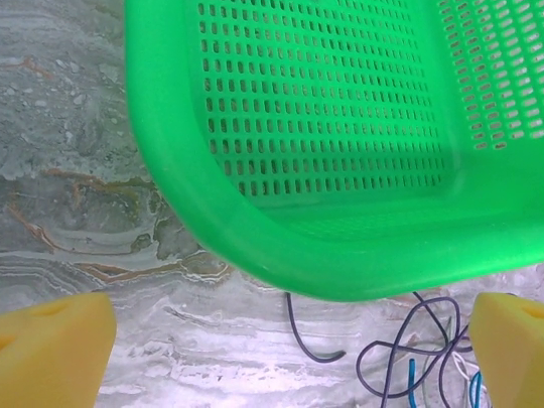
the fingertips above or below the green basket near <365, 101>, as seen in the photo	below
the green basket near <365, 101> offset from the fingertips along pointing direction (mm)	183
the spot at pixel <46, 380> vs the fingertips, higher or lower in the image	lower
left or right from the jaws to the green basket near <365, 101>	right
